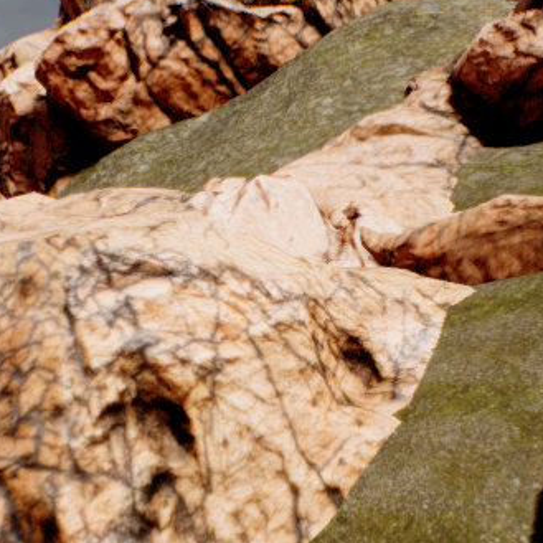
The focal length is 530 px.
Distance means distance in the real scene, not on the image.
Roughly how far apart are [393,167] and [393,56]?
56.6 ft

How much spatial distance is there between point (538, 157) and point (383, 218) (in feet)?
22.4

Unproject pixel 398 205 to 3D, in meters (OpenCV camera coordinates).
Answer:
(4.48, -2.32, 18.47)

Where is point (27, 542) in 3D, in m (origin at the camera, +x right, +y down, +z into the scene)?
(-3.37, 3.74, 7.33)

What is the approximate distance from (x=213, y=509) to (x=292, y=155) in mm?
20622

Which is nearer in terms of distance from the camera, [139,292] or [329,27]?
[139,292]

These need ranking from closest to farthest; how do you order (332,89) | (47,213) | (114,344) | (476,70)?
(114,344) → (476,70) → (47,213) → (332,89)

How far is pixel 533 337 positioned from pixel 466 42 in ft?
98.1

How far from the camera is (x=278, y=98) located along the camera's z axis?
123 ft

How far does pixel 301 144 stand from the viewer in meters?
27.5

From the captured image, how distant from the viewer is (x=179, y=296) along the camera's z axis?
939 cm

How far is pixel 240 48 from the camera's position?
148 ft

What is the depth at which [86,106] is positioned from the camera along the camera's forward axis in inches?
1934

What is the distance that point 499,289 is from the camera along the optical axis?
12.4 metres

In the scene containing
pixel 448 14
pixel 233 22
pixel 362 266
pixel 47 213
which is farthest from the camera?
pixel 233 22

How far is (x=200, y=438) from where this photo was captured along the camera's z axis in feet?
28.1

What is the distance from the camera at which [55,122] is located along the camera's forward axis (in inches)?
2093

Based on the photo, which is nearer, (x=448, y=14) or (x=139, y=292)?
(x=139, y=292)

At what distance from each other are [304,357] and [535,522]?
442 cm

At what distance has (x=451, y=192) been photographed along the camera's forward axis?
19.0 metres

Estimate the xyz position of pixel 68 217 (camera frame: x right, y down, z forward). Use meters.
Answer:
(-9.46, -2.56, 24.97)

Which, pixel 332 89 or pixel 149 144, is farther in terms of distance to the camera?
pixel 149 144

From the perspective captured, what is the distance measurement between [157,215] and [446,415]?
7.53 m
